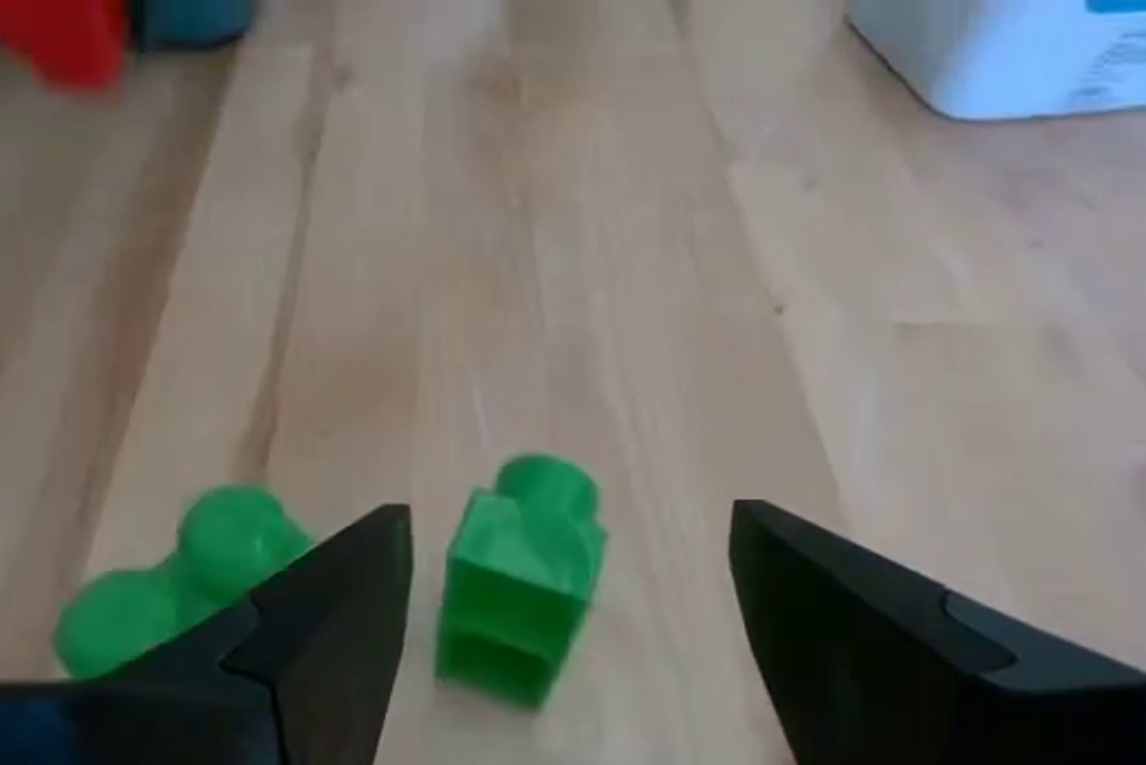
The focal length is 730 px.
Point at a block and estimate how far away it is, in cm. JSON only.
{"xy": [529, 543], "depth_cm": 15.5}
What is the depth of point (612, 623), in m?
0.21
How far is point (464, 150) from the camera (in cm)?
33.0
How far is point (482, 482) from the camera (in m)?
0.23
